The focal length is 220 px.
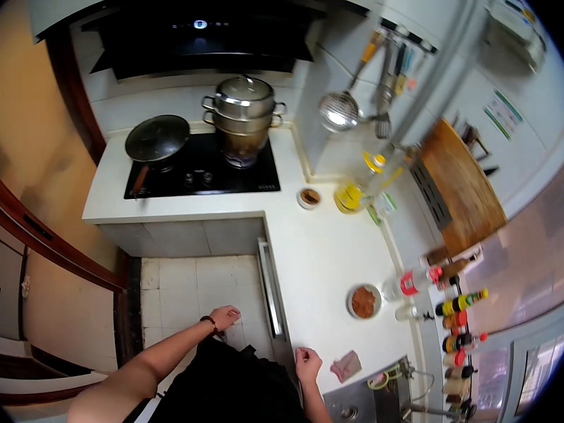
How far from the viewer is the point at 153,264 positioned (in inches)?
55.87

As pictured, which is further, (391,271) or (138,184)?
(391,271)

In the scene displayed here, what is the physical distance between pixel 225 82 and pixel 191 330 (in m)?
0.88

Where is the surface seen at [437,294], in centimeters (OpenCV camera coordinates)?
(68.4, 36.3, 71.4)

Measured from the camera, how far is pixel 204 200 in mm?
918

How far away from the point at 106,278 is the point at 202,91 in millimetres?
1343

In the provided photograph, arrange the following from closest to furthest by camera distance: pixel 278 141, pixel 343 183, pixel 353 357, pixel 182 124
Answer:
pixel 353 357, pixel 182 124, pixel 343 183, pixel 278 141

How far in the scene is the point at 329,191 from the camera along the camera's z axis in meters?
1.03

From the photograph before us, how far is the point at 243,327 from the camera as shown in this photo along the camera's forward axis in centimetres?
134.2

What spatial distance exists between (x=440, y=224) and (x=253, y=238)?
972 mm

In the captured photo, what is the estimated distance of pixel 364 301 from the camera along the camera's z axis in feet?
2.53

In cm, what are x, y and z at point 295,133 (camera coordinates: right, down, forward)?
(8.2, -45.6, 121.5)

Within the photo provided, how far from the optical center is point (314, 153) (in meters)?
1.04

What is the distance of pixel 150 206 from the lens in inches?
33.06

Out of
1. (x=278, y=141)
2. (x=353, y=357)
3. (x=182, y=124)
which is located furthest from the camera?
(x=278, y=141)

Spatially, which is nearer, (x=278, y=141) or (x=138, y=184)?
(x=138, y=184)

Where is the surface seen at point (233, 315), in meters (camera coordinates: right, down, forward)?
(-0.144, 0.322, 0.602)

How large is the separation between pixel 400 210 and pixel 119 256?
5.653 feet

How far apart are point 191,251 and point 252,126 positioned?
930mm

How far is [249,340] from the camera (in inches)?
50.96

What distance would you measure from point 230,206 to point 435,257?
976 millimetres

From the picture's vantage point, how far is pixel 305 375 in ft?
1.63

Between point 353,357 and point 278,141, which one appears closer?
point 353,357
